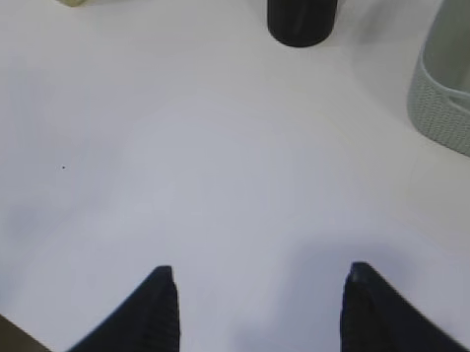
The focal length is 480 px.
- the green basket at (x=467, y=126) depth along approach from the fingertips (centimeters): 31.3
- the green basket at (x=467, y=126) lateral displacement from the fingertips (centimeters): 19.5 to the right
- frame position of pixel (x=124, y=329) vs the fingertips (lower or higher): lower
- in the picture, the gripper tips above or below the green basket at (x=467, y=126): below
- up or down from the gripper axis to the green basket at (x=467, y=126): down
